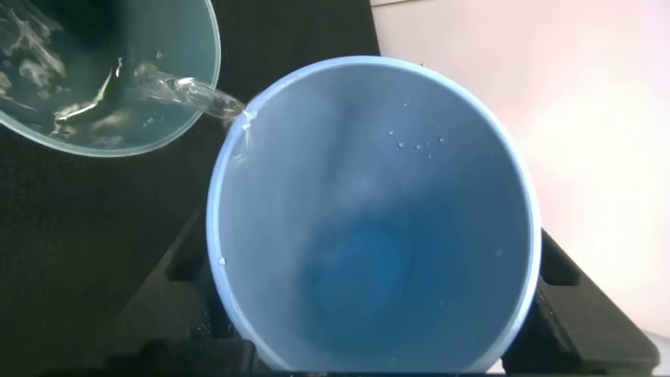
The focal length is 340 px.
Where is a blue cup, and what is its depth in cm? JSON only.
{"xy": [378, 219], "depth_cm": 12.5}
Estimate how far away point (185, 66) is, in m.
0.130
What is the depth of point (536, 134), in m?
0.342
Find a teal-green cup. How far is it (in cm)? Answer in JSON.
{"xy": [105, 72], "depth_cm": 17.1}
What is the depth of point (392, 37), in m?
0.372
